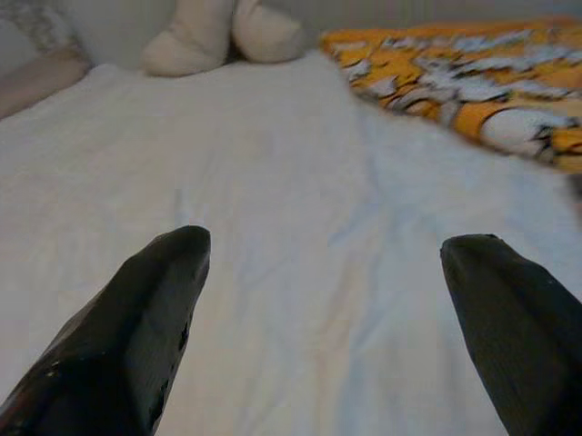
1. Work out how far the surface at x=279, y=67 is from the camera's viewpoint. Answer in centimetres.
94 cm
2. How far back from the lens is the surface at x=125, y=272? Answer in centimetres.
7 cm
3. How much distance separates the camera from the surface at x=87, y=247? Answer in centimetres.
40 cm
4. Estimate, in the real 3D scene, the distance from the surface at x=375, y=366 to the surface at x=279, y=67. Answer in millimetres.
844 mm
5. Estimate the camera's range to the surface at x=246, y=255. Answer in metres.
0.37 m
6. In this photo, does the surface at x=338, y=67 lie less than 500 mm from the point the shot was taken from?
no
